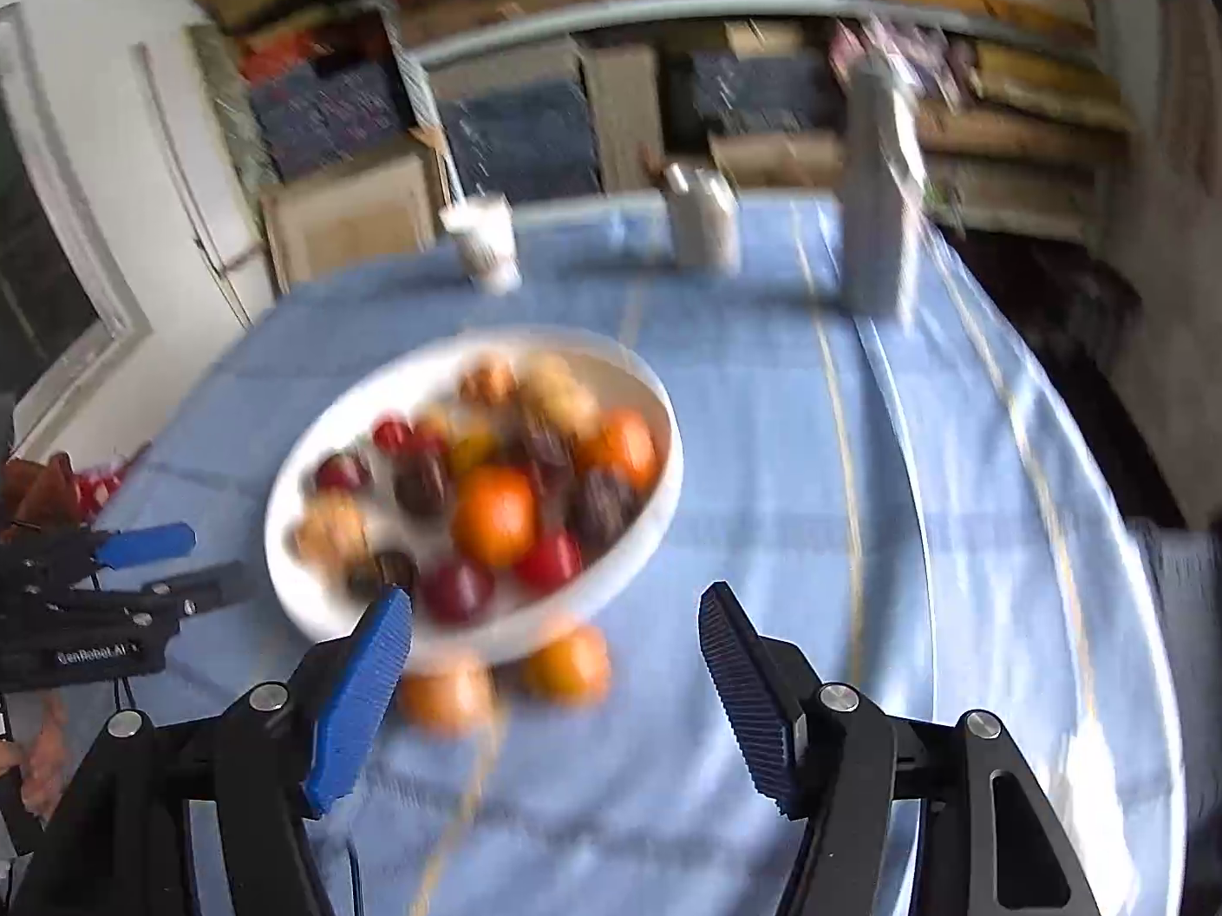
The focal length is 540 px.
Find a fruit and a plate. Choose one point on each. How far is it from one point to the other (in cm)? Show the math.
Fruit: at (493, 527), depth ~ 25.0 cm
Plate: at (421, 378), depth ~ 39.4 cm
Difference in the image plane ~ 11.8 cm
Depth difference = 39.4 - 25.0 = 14.4 cm
Total distance = sqrt(difference in the image plane**2 + depth difference**2) = sqrt(11.8**2 + 14.4**2) = 18.6 cm
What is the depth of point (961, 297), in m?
0.347
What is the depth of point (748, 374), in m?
0.355
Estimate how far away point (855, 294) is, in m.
0.365
